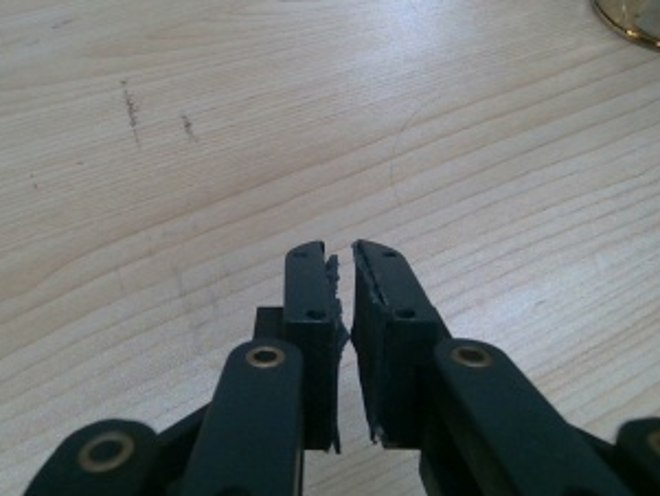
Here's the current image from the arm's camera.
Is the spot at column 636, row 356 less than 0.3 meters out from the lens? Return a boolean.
True
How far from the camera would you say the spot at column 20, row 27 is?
It's about 0.22 meters away.
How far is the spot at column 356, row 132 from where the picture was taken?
It's roughly 0.19 meters from the lens.
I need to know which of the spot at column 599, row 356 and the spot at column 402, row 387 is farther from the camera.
The spot at column 599, row 356 is deeper.
